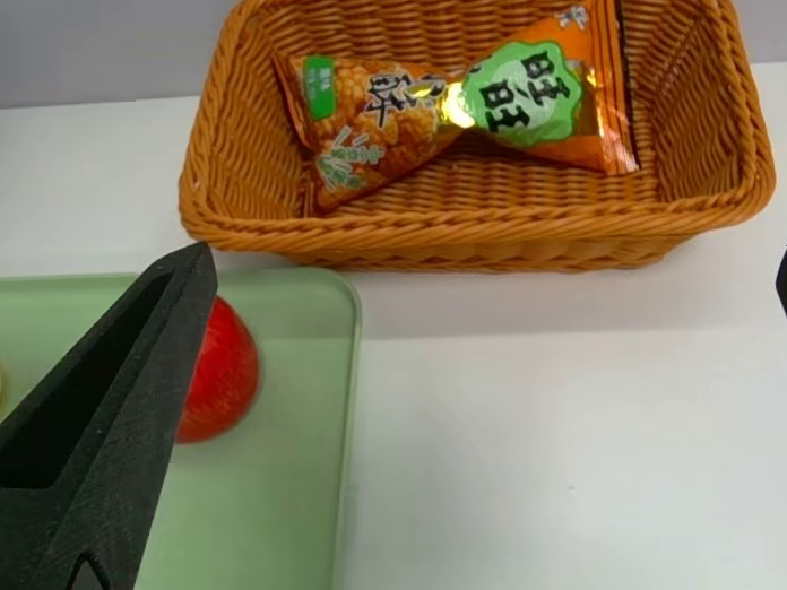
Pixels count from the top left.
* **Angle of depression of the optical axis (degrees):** 57
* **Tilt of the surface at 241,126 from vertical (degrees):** 17
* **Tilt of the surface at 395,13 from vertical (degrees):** 16
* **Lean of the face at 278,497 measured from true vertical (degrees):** 90
